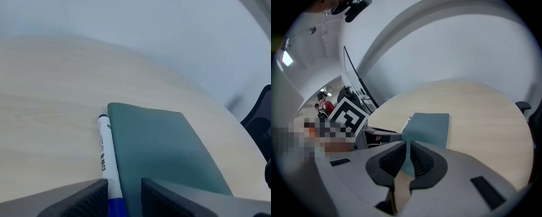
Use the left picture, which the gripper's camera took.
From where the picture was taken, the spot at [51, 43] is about 37 centimeters away.
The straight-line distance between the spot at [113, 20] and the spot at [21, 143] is 66 centimeters.
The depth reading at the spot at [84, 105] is 19 centimeters.
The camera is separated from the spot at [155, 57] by 73 centimeters.
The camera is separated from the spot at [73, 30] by 56 centimeters.
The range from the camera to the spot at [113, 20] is 57 centimeters.
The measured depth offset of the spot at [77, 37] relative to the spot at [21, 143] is 44 centimeters.
